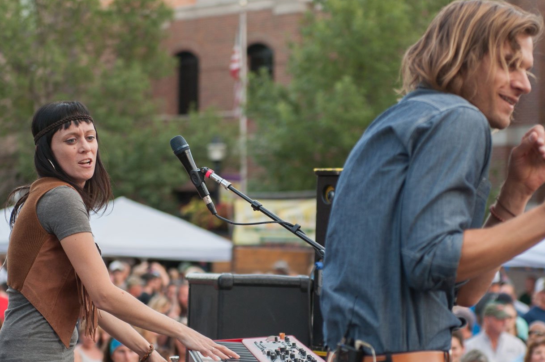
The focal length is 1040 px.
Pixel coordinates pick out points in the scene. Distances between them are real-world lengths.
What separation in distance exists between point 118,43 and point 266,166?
10862 mm

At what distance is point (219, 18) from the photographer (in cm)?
3538

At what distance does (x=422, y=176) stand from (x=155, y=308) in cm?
846

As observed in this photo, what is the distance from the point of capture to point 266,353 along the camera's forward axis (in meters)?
3.90

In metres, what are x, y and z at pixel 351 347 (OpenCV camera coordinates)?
(0.18, 0.38, 2.39)

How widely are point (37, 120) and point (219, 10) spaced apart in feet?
106

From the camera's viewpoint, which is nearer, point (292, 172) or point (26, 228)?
point (26, 228)

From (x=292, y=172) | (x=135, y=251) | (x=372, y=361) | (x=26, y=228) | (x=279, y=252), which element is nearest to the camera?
(x=372, y=361)

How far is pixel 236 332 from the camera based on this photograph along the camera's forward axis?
5298mm

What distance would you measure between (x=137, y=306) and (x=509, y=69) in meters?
1.54

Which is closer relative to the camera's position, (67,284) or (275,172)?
(67,284)

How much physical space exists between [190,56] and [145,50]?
236cm

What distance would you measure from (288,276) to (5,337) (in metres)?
2.16

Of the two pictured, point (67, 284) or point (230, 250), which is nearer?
point (67, 284)

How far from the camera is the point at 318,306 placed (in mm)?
5083

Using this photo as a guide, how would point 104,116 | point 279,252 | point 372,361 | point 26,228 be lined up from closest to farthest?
1. point 372,361
2. point 26,228
3. point 279,252
4. point 104,116

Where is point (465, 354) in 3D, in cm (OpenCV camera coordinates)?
(149, 134, 793)

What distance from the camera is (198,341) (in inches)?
140

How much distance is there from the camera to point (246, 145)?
26909 mm

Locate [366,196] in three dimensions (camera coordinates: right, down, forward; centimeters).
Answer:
(22, 4, 243)

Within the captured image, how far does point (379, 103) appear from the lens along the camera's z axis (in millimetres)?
23567

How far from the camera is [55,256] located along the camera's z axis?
11.7ft

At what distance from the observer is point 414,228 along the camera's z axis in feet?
7.57
